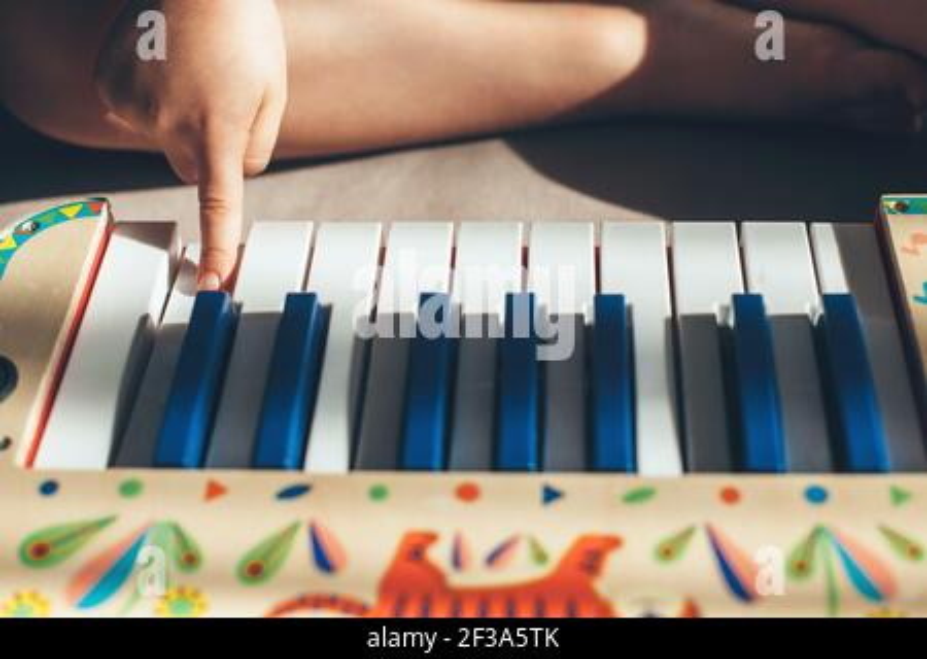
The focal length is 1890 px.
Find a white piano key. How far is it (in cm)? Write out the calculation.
Location: (649, 336)
Endpoints: (631, 223), (666, 474)
Apparent span = √((666 − 631)² + (474 − 223)²) = 253 px
Real span ≈ 7.6 cm
Distance = focal length × real span / apparent span = 1890 × 7.6 / 253 = 56.8 cm
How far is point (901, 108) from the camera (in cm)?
70.9
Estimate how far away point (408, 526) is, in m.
0.52
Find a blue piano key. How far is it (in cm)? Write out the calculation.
Location: (518, 388)
Endpoints: (518, 470), (520, 293)
Apparent span = √((520 − 518)² + (470 − 293)²) = 177 px
Real span ≈ 5.1 cm
Distance = focal length × real span / apparent span = 1890 × 5.1 / 177 = 54.5 cm
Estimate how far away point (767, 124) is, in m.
0.72
